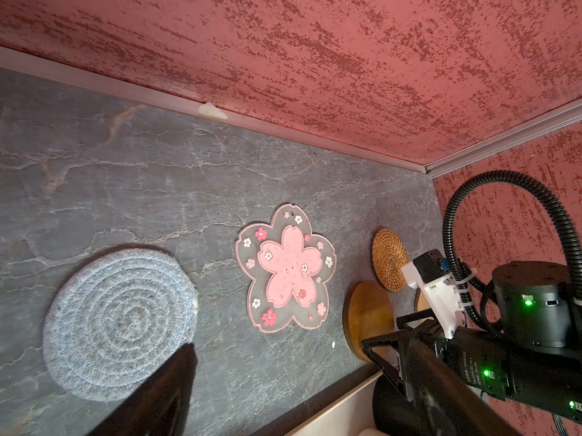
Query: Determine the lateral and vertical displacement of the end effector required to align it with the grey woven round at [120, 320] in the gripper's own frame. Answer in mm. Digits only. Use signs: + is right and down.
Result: [-146, 72]
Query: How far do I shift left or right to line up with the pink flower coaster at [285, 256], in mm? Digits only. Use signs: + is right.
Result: -19
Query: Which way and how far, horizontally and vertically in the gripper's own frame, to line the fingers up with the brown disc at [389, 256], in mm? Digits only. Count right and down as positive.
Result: [163, 178]
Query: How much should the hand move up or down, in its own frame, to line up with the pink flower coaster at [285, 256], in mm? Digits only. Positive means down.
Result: 98
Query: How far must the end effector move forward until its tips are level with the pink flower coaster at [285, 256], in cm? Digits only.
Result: 20
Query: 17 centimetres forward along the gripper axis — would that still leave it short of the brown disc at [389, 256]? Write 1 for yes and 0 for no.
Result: 1
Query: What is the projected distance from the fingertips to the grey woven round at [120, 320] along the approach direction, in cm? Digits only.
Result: 8
